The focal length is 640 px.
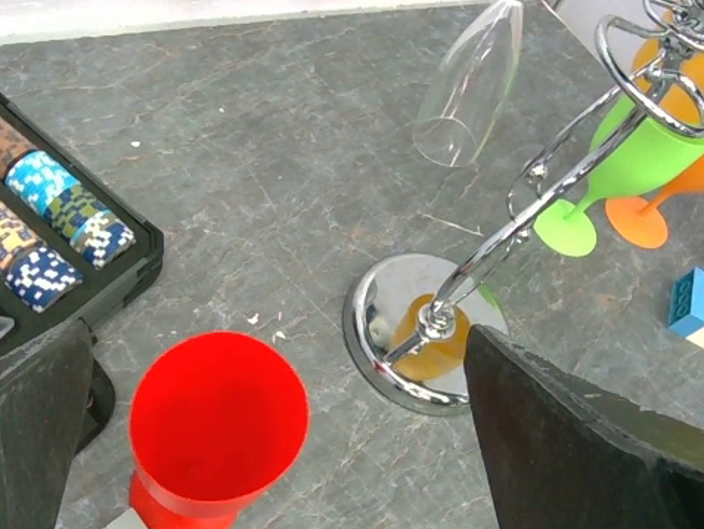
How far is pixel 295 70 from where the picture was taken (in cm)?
68.8

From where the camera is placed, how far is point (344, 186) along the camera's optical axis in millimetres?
618

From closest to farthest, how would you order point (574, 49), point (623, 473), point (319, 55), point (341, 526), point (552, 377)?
1. point (623, 473)
2. point (552, 377)
3. point (341, 526)
4. point (319, 55)
5. point (574, 49)

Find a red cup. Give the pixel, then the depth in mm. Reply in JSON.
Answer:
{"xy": [217, 423], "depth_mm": 335}

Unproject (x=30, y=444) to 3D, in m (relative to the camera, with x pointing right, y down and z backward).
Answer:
(-0.057, 0.032, -0.107)

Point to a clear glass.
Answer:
(468, 77)

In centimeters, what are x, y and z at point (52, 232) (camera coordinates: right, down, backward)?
(-21.4, -2.3, -43.6)

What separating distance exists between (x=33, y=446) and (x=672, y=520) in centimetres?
9.8

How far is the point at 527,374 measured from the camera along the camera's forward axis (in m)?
0.116

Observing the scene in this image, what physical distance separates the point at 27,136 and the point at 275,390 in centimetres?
31.3

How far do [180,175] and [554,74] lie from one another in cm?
51.5

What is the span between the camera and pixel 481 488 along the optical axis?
19.48 inches

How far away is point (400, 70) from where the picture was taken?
0.743 metres

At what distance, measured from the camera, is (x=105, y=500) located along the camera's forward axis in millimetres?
402

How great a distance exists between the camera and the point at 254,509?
43.1cm

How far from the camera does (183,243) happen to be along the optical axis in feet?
1.724

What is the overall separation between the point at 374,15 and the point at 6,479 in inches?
30.44

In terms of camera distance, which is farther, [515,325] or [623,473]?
[515,325]

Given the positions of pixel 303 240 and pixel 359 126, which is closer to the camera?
pixel 303 240
